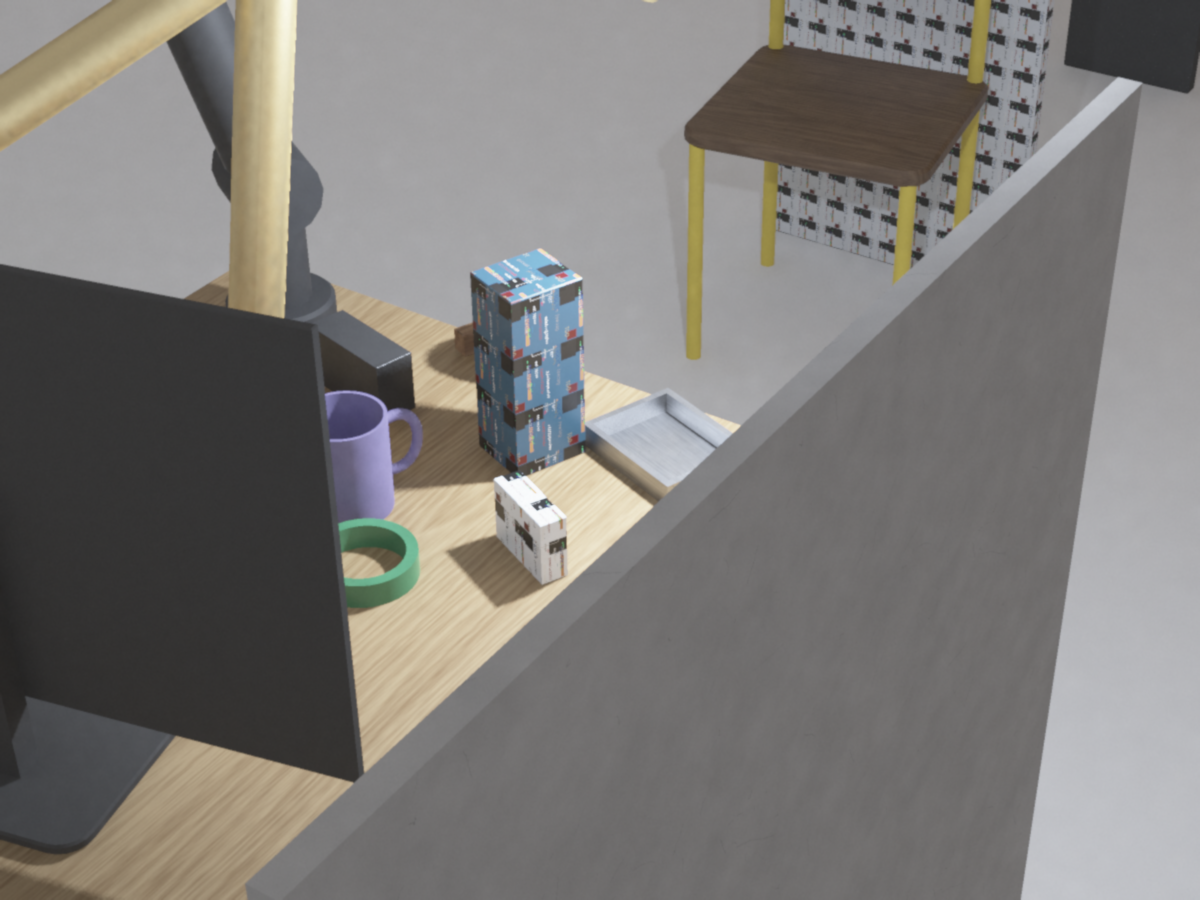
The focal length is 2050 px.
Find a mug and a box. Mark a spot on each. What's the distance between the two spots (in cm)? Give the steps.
Mug: pixel (365, 453), depth ≈ 181.3 cm
Box: pixel (529, 361), depth ≈ 185.2 cm
Gap across the image ≈ 16.6 cm
Depth gap = 185.2 − 181.3 = 3.9 cm
Straight-line distance = √(gap across the image² + depth gap²) = √(16.6² + 3.9²) = 17.1 cm
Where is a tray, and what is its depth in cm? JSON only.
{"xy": [655, 440], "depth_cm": 196.1}
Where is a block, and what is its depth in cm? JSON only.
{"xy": [365, 361], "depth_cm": 196.9}
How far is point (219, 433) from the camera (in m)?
1.34
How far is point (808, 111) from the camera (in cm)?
357.7
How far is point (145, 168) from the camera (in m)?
4.45
